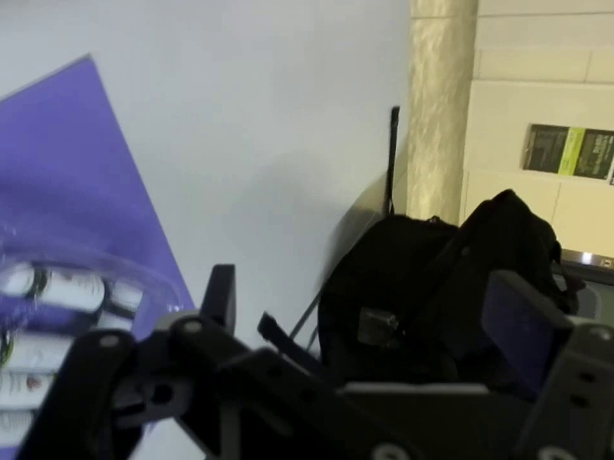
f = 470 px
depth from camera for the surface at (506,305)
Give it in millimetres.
151mm
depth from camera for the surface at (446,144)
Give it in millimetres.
4626mm
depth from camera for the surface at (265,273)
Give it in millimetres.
600mm
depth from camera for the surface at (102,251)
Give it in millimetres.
364mm
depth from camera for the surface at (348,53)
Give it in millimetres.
679mm
